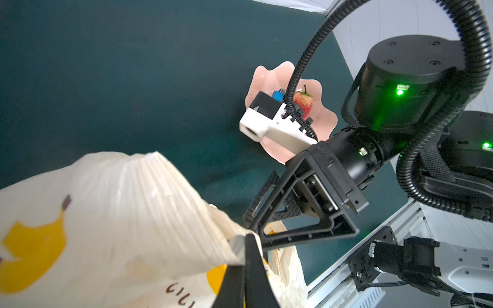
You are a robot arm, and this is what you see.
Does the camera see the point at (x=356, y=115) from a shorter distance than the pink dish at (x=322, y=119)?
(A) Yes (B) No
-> A
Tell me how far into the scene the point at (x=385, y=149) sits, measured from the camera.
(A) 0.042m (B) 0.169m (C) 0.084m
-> B
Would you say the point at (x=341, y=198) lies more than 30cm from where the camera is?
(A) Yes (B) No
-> B
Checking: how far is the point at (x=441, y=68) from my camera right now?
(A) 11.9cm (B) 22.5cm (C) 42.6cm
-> A
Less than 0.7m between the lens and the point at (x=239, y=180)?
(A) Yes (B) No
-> A
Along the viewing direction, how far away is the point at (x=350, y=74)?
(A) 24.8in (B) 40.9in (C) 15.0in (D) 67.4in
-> A
